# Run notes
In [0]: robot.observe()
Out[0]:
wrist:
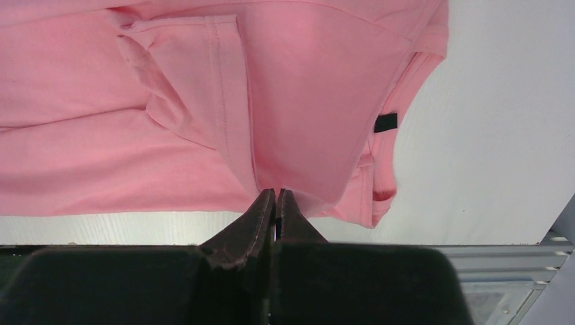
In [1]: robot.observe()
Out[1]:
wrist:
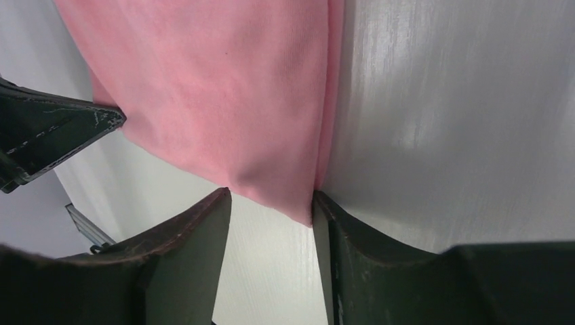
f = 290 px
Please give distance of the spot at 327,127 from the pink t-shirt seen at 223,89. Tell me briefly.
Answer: Roughly 5.6 cm in a straight line.
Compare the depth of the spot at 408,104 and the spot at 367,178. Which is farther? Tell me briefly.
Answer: The spot at 367,178, by depth.
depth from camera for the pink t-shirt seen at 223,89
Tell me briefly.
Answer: The pink t-shirt seen at 223,89 sits about 14.3 cm away.
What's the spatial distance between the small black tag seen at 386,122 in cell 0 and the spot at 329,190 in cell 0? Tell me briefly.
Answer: roughly 8.4 cm
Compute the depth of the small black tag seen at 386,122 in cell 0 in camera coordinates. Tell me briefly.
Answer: 27.1 cm or so.
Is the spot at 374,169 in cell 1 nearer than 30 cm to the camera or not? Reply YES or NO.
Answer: YES.
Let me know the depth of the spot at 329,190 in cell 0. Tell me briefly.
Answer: I'd estimate 26.0 cm.
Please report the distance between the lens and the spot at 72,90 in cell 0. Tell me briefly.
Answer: 23.8 cm, roughly.
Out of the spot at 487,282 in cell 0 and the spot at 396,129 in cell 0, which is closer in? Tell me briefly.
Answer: The spot at 396,129 in cell 0.
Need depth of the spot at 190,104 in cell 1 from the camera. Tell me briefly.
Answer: Its depth is about 16.4 cm.
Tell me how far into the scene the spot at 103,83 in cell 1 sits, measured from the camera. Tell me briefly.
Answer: 22.7 cm, roughly.
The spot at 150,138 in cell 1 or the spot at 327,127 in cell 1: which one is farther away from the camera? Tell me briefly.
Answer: Looks like the spot at 150,138 in cell 1.
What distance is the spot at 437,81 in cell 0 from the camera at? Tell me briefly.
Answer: Approximately 26.0 cm.
